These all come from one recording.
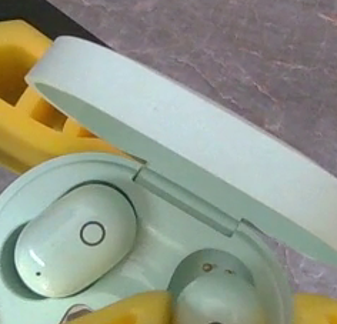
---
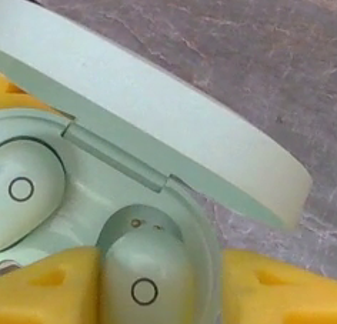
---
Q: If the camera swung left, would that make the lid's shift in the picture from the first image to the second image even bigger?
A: no
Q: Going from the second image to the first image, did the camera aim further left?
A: yes
